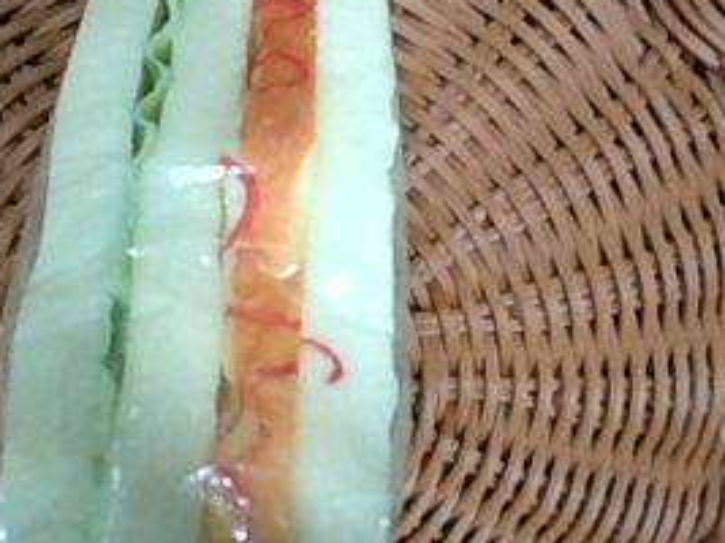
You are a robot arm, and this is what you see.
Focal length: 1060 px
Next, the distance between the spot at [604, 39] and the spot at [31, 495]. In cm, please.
I'd say 13.9 centimetres.
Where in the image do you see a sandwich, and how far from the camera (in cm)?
[199, 392], 12.4 centimetres
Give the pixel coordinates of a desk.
I don't see any desk in this image.
